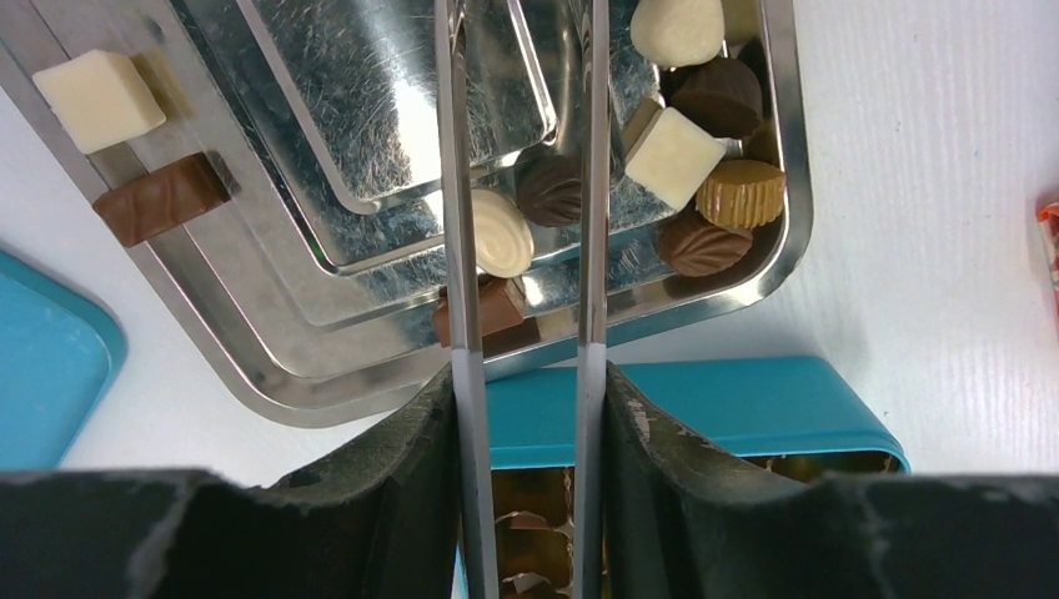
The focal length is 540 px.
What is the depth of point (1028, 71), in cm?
19.4
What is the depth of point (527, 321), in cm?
23.7
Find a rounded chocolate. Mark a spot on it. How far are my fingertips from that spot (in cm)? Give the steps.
Where the fingertips would meet: at (531, 369), depth ~ 14.9 cm
Rounded chocolate: at (699, 246), depth ~ 20.7 cm
Ahead = object depth - fingertip depth = 20.7 - 14.9 = 5.8 cm
Right of the fingertips ~ 6.4 cm
Down from the fingertips ~ -4.0 cm
Total distance = sqrt(ahead**2 + right**2 + down**2) = sqrt(5.8**2 + 6.4**2 + (-4.0)**2) = 9.5 cm
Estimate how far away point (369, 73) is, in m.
0.191
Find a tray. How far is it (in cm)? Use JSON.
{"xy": [296, 281], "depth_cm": 22.9}
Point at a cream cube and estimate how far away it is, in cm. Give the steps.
Location: (94, 87)
Edges: (60, 121), (137, 75)
Span in the image = sqrt((137 - 60)**2 + (121 - 75)**2) = 90 px
Real span ~ 3.0 cm
Depth = focal length * real span / span in the image = 540 * 3.0 / 90 = 18.0 cm
